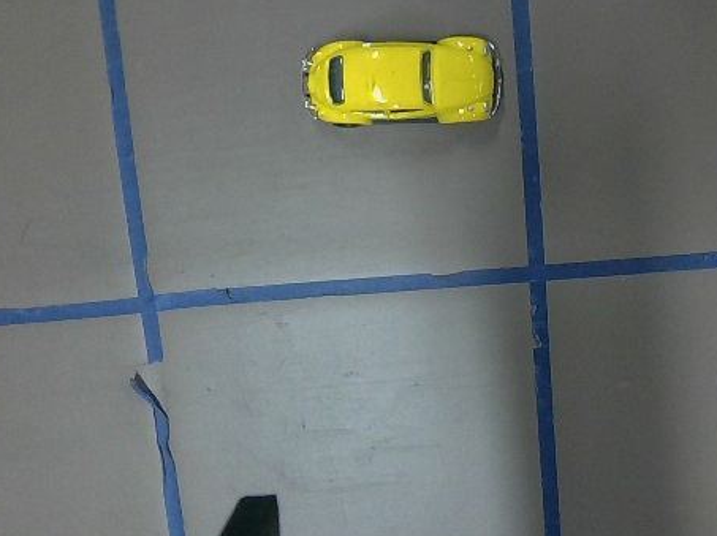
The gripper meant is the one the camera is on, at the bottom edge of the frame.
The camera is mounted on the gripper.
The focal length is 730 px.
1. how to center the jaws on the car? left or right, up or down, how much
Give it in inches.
Left: 2.3 inches, up: 4.8 inches
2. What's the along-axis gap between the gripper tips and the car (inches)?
10.1 inches
